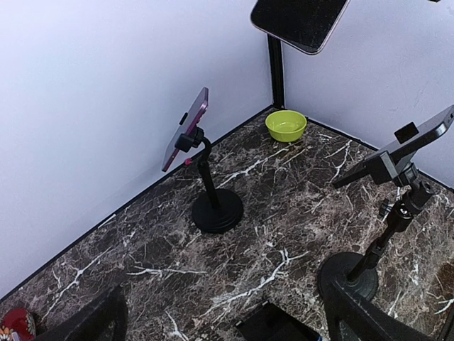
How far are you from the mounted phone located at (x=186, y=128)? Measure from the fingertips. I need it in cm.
30.0
